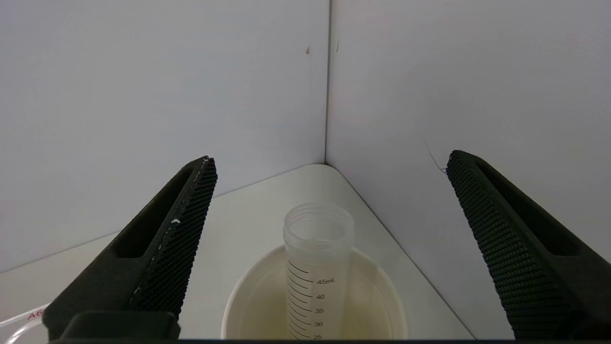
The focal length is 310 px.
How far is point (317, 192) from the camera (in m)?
0.304
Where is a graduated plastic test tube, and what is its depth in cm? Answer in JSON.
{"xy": [319, 223], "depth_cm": 17.3}
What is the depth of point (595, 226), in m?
0.119
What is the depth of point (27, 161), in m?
0.201
